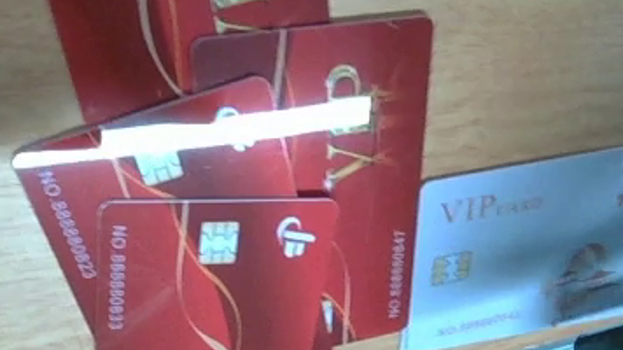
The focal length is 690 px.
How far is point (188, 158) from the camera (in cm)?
14.4
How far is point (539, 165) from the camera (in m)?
0.176
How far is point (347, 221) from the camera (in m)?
0.164
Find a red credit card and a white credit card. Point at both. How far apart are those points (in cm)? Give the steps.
Red credit card: at (209, 298), depth ≈ 16.0 cm
White credit card: at (550, 242), depth ≈ 19.0 cm
Offset in the image plane ≈ 9.3 cm
Depth offset = 19.0 − 16.0 = 3.0 cm
Distance = √(offset in the image plane² + depth offset²) = √(9.3² + 3.0²) = 9.8 cm
